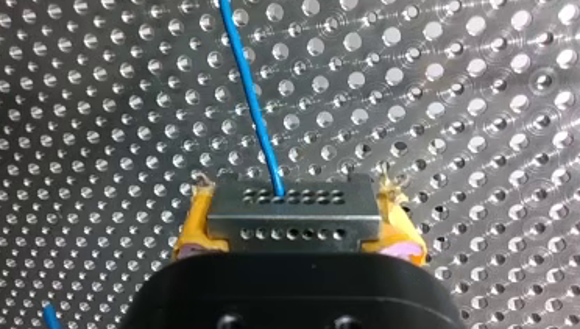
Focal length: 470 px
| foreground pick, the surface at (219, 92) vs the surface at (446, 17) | the surface at (446, 17) |
